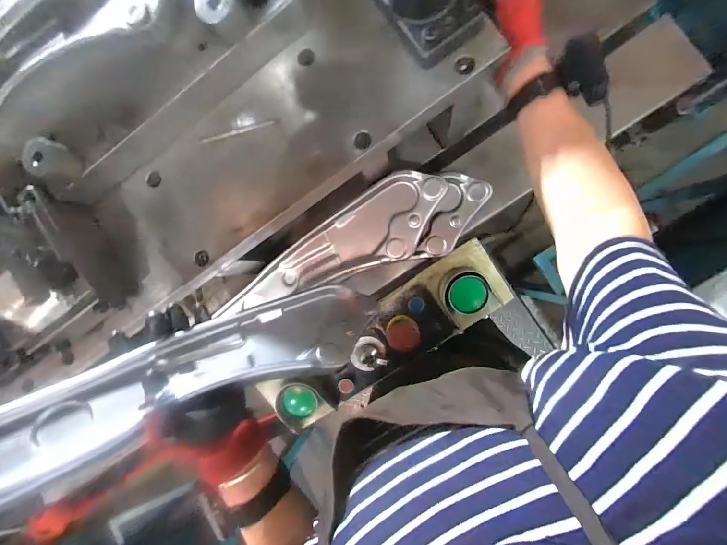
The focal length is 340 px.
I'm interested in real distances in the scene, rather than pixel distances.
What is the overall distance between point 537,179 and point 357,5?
287 mm

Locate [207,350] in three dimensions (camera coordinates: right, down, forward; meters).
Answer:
(-0.179, 0.090, 0.393)

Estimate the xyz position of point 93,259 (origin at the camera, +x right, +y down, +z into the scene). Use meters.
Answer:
(-0.328, -0.015, 0.417)

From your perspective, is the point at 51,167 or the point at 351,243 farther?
the point at 351,243

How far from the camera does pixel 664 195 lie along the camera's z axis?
3.974 ft

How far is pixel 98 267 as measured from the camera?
0.42m

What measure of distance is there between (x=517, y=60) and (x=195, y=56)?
0.37m

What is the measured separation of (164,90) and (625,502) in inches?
20.71

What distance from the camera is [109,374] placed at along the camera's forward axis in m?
0.34

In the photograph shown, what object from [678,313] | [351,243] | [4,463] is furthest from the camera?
[351,243]

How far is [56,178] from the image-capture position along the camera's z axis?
38.5 cm

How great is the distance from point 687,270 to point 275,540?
5.068ft

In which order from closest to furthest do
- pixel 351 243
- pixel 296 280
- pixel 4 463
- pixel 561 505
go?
pixel 561 505 → pixel 4 463 → pixel 296 280 → pixel 351 243

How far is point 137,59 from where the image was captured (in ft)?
1.22

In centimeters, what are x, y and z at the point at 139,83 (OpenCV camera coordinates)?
(-25.0, -21.2, 38.3)

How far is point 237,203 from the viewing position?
0.42 metres

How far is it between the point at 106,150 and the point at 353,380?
0.52 meters

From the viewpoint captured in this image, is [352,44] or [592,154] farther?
[352,44]

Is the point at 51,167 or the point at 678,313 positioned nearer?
the point at 678,313

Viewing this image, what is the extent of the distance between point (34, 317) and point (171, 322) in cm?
16.0

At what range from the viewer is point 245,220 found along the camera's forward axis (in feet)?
1.39

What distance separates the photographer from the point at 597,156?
35.0 centimetres

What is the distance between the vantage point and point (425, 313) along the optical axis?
63.5 cm
